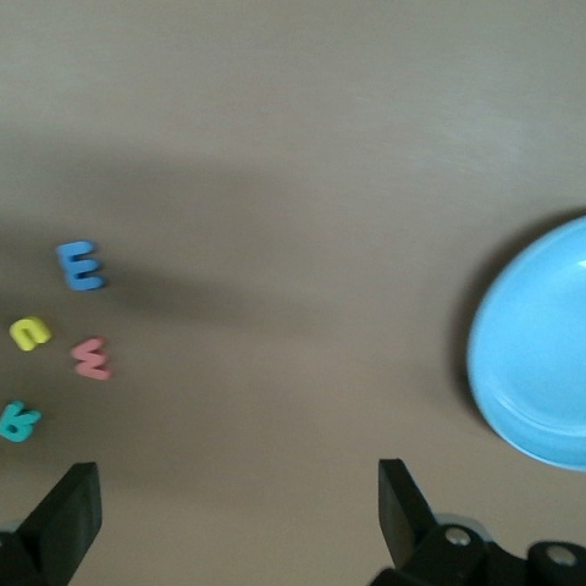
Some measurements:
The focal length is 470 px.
Query: Sideways distance, fingertips to the sky blue plate near <563, 359>, in centimeters?
Result: right by 23.2
Query: How far does the hand need to go straight ahead to be even with the sky blue plate near <563, 359>, in centimeters?
Result: 18.7
